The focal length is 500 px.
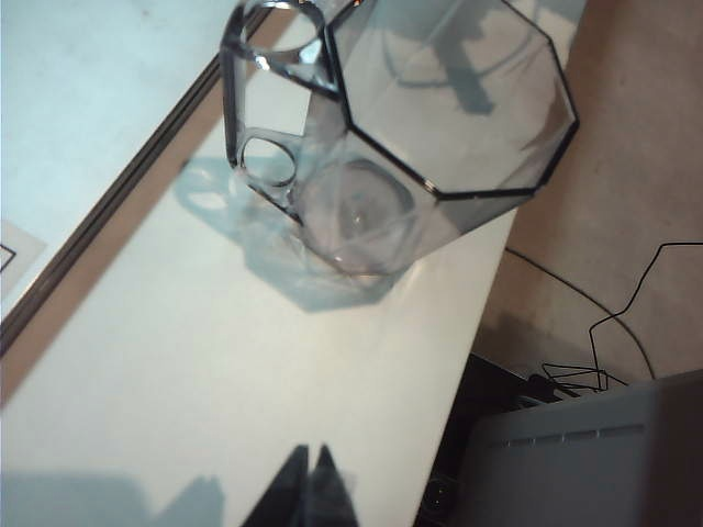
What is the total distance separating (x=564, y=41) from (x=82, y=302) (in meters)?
0.31

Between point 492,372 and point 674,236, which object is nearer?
point 492,372

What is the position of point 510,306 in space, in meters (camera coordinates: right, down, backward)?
(0.318, 0.090, -1.064)

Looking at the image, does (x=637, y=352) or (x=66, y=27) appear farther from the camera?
(x=637, y=352)

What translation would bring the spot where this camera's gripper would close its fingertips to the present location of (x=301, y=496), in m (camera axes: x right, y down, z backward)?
(-0.001, 0.001, 0.012)

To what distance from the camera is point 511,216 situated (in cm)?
26.6

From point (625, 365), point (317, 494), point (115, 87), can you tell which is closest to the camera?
point (317, 494)

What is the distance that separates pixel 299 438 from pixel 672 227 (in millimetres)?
1353

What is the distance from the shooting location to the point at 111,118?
0.20 m

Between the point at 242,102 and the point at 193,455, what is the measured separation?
5.21 inches

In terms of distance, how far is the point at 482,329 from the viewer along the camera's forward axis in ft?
3.38

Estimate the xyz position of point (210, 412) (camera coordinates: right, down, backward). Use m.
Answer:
(-0.059, 0.058, -0.196)

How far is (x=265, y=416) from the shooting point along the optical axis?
0.20 m

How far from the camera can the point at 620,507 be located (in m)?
0.47

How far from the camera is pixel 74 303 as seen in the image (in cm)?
19.3

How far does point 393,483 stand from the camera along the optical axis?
0.21 metres

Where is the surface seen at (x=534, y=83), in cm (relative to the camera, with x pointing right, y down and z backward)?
(5.7, -5.9, -16.4)

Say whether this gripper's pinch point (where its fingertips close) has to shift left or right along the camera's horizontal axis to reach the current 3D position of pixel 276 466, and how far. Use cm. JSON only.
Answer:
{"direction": "left", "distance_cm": 2.4}

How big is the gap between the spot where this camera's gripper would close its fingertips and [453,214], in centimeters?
8.4

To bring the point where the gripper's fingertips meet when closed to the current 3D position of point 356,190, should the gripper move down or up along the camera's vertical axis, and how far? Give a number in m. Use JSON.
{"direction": "up", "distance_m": 0.062}

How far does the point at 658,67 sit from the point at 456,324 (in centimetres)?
155.6

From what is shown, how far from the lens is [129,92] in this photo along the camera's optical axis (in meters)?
0.20

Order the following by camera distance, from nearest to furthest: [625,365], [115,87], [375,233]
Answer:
1. [375,233]
2. [115,87]
3. [625,365]

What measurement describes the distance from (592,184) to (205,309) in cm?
121.6

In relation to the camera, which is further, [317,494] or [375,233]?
[375,233]

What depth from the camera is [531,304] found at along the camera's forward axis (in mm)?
1080

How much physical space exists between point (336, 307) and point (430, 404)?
6.0cm
